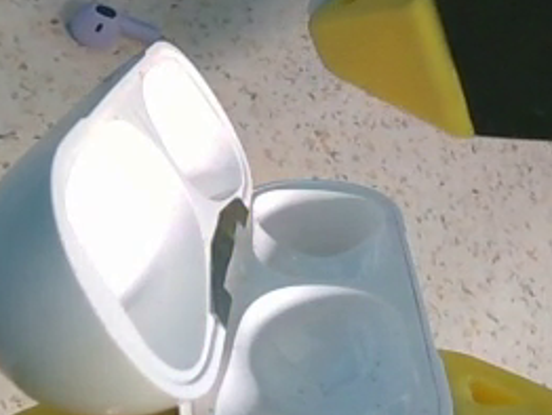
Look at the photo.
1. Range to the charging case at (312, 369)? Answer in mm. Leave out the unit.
71
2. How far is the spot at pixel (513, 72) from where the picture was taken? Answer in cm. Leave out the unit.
15
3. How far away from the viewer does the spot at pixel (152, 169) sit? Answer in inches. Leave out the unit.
3
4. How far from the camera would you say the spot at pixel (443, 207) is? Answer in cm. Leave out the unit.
32
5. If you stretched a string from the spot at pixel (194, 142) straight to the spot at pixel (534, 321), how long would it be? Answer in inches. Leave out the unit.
10
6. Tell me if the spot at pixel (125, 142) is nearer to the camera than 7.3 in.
yep
